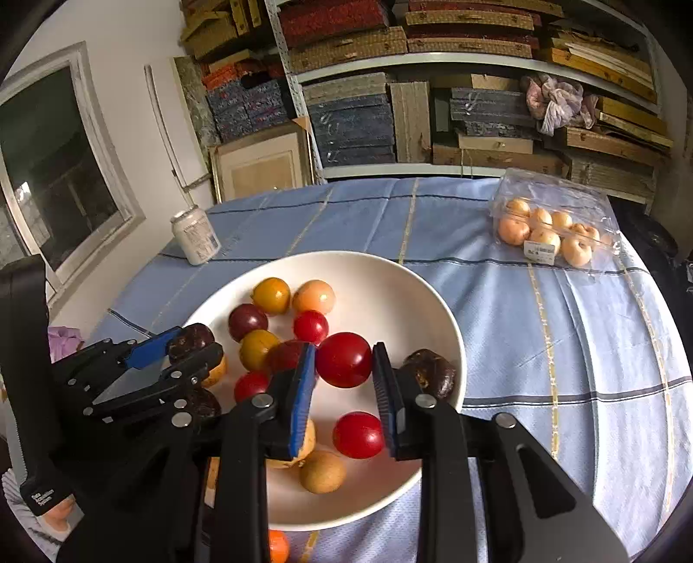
Say the depth of the red tomato seen at (343, 360).
(1) 11.2cm (2) 67.4cm (3) 37.1cm (4) 20.4cm
1
Say the depth of the tablecloth seen at (563, 347).
(1) 16.8cm (2) 11.3cm (3) 24.9cm
1
Say the depth of the surface at (364, 114).
(1) 30.1cm (2) 102.7cm (3) 55.6cm (4) 189.8cm
2
Say the depth of the surface at (347, 371).
(1) 11.2cm (2) 19.4cm
1
Say the depth of the surface at (233, 182).
(1) 63.0cm (2) 131.0cm
2
Say the depth of the surface at (324, 211).
(1) 43.4cm (2) 7.5cm (3) 24.2cm (4) 13.5cm
1
